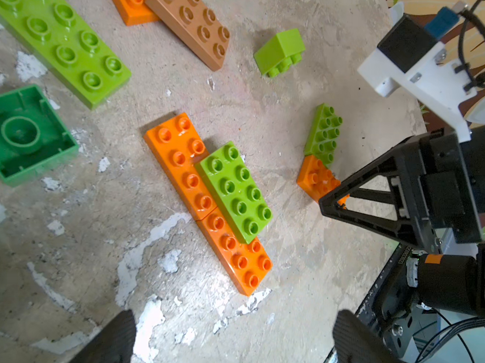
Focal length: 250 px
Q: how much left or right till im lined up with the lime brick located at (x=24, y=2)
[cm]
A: Left 10.8 centimeters
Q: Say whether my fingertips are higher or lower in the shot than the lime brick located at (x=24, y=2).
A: Lower
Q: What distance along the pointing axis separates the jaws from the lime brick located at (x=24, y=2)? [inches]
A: Approximately 3.5 inches
